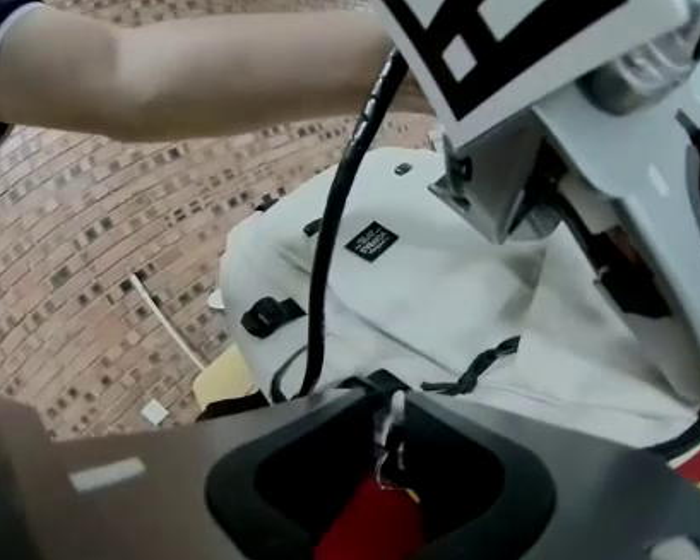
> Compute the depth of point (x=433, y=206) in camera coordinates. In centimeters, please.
24.6 centimeters.
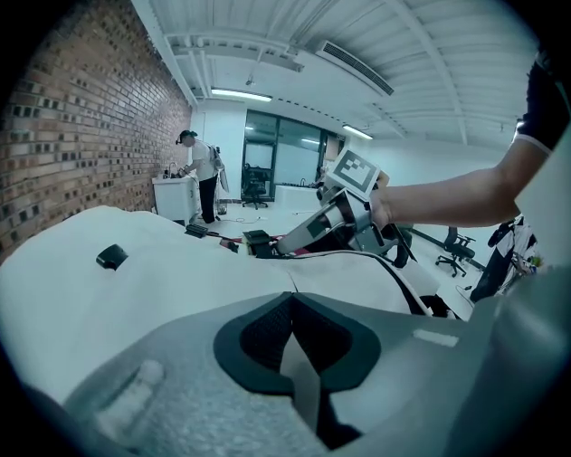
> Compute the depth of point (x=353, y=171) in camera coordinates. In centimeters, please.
16.4 centimeters.
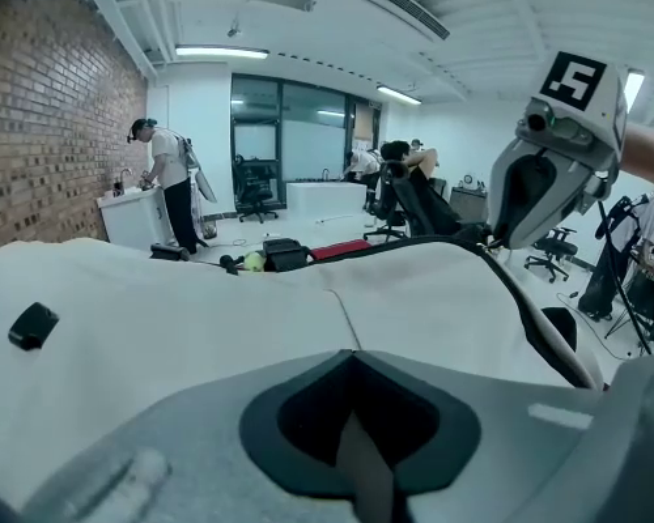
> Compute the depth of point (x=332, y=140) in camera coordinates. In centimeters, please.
380.3 centimeters.
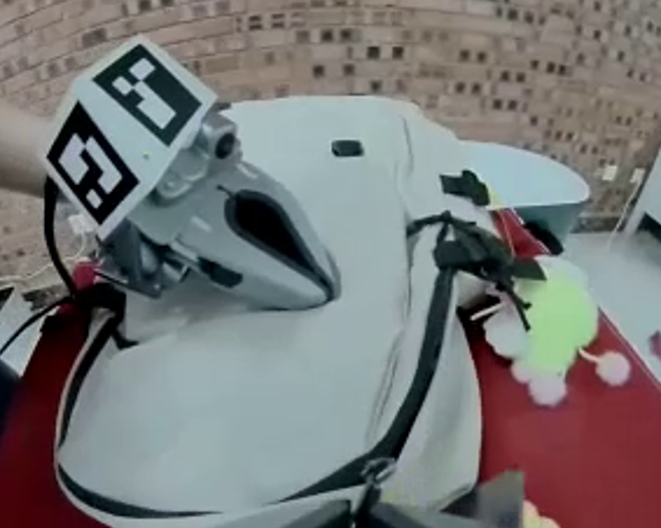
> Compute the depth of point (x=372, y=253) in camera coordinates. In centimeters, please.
26.8 centimeters.
